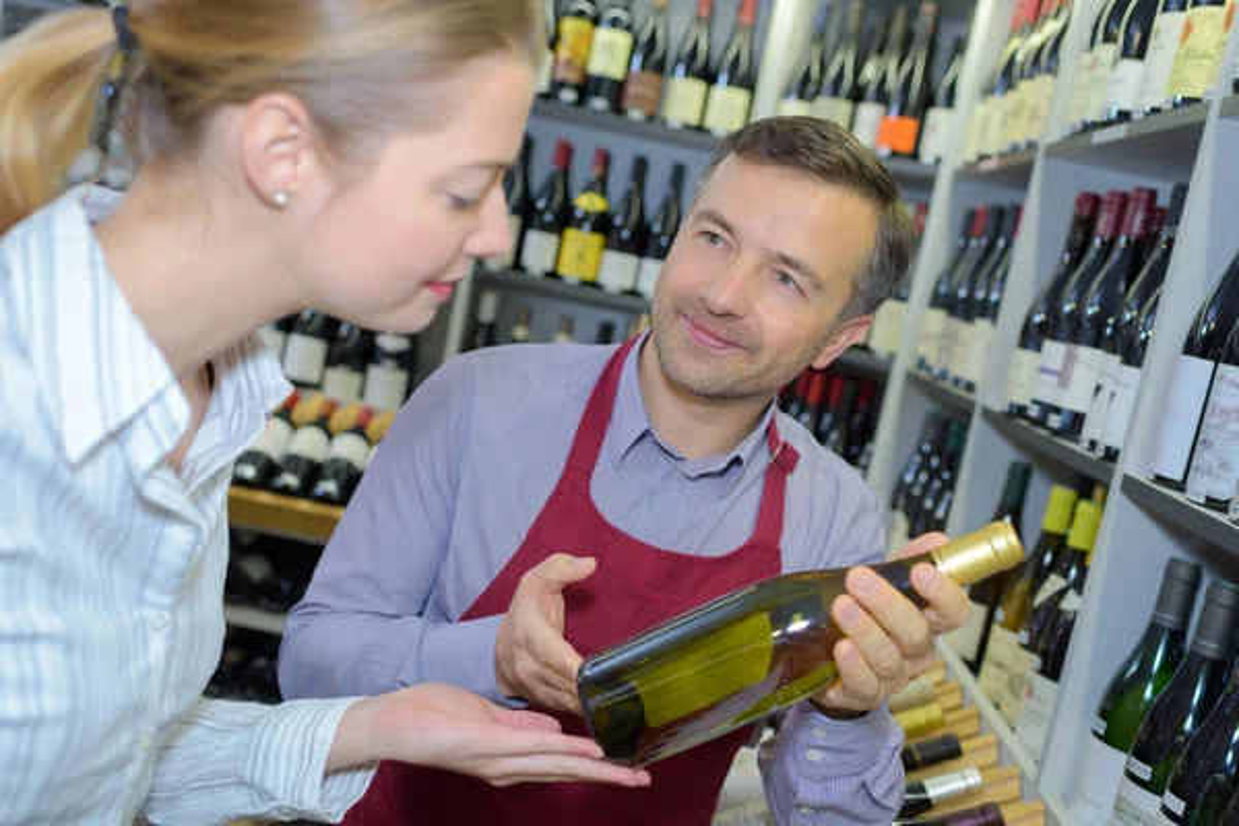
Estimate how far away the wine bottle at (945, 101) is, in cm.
341.0
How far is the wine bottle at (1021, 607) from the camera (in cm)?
215.8
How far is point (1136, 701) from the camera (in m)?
1.66
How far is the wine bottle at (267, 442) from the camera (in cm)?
316.8
